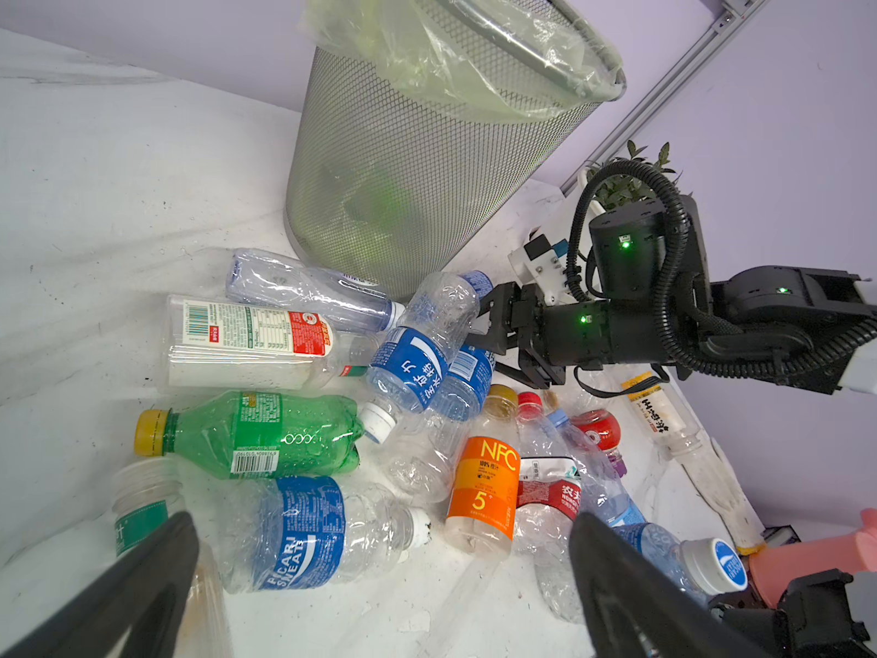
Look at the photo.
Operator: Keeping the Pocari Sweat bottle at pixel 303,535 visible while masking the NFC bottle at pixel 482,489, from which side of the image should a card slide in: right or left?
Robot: Right.
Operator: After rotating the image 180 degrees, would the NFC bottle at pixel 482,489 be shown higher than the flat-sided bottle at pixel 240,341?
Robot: Yes.
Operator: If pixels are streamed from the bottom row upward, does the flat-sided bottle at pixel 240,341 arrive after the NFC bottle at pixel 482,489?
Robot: Yes.
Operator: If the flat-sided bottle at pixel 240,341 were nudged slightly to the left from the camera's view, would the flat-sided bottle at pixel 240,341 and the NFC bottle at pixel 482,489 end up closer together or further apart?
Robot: Further apart.
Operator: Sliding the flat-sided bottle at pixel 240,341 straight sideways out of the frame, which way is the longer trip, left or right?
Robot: Right.
